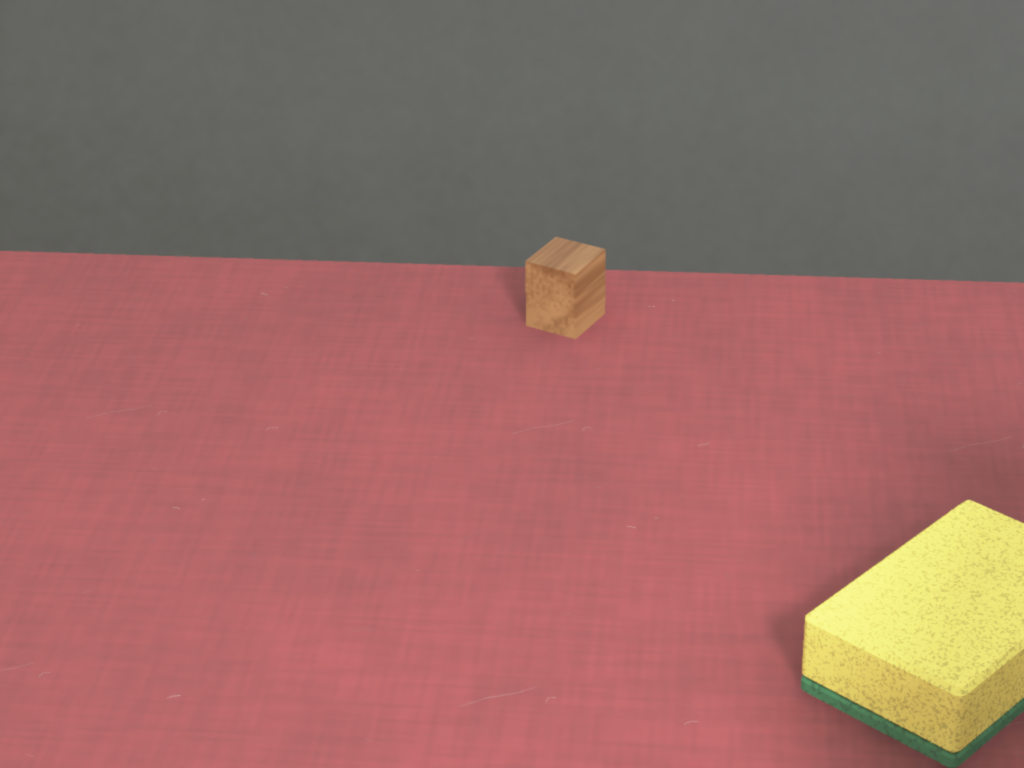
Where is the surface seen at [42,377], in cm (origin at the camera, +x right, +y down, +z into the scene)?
(-21.4, -0.3, 101.8)

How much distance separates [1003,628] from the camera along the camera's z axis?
2.579ft

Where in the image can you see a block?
(565,287)

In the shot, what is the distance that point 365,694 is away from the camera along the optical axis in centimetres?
81.4

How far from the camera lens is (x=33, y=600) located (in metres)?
0.868

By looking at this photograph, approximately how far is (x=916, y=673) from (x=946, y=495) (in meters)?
0.169

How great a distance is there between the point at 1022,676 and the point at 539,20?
2.065ft

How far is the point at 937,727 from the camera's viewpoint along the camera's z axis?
0.769 meters

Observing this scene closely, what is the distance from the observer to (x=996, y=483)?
92.9 cm

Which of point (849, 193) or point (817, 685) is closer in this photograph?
point (817, 685)

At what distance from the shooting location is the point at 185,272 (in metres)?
1.105

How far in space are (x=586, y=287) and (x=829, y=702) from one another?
0.294 m

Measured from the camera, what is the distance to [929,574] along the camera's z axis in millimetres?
815

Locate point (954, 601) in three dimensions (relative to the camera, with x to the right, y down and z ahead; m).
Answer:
(0.159, 0.078, 0.800)

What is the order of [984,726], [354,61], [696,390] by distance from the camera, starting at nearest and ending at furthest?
[984,726]
[696,390]
[354,61]

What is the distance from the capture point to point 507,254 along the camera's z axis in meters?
1.386

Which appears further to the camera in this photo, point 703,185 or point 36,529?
point 703,185

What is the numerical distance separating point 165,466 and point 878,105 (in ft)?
1.803
